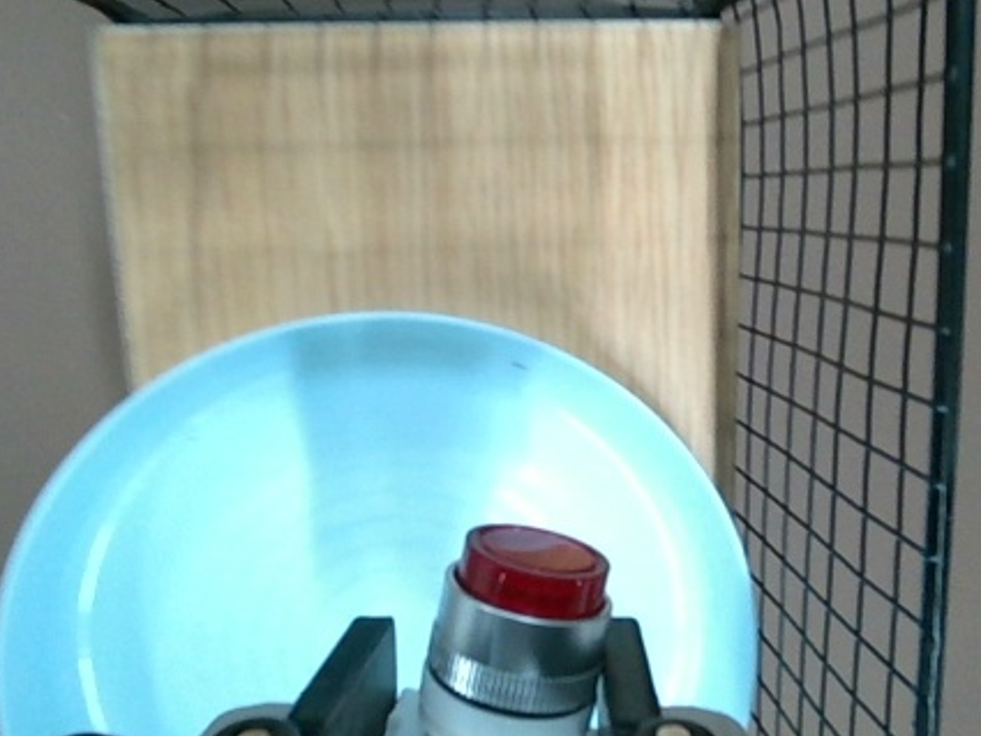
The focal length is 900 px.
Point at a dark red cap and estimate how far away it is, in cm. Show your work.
Location: (532, 571)
Opposite edges: (462, 557), (602, 586)
Size in pixels = sqrt((602 - 462)^2 + (586 - 557)^2) = 143 px
Physical size: about 2.2 cm
Depth = focal length * physical size / size in pixels = 900 * 2.2 / 143 = 13.8 cm
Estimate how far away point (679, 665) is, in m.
0.236
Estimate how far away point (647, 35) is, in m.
0.215
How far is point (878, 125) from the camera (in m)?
0.389
